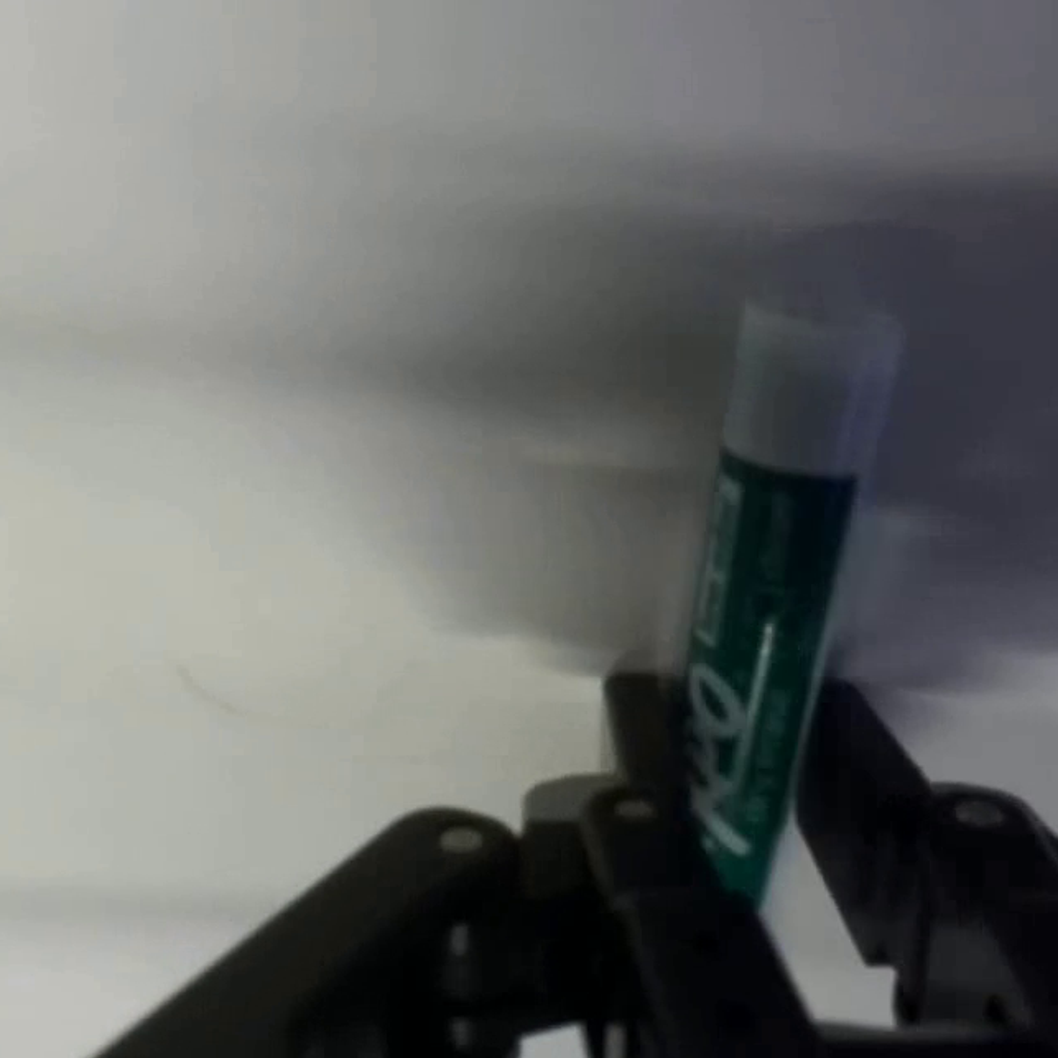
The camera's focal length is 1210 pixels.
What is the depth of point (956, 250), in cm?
14.8
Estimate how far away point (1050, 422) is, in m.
0.16
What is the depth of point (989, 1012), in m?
0.10
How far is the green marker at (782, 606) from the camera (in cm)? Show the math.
Physical size ≈ 1.7 cm
Edges: (695, 590), (830, 615)
Size in the image = √((830 - 695)² + (615 - 590)²) = 137 px
Depth = focal length × physical size / size in the image = 1210 × 1.7 / 137 = 15.0 cm
